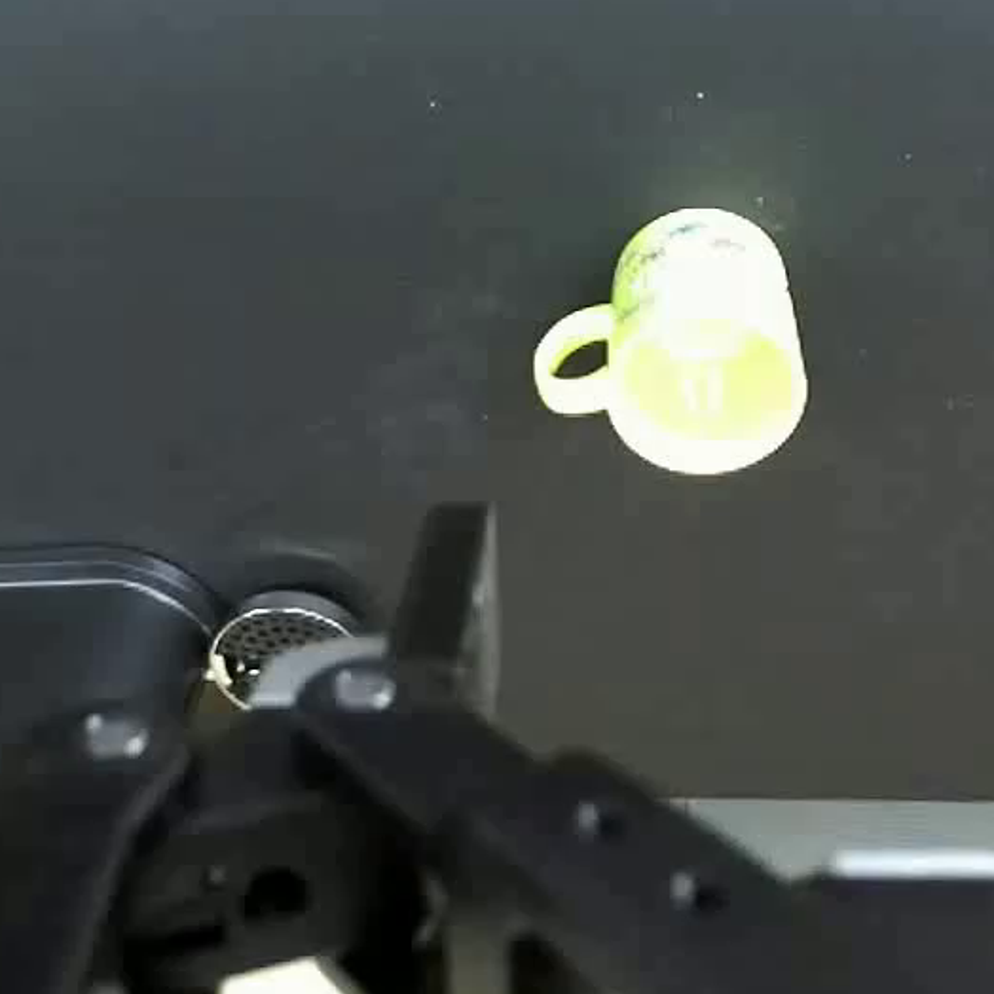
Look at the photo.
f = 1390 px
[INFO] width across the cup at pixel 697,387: 0.108 metres
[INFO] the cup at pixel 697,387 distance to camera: 0.650 metres
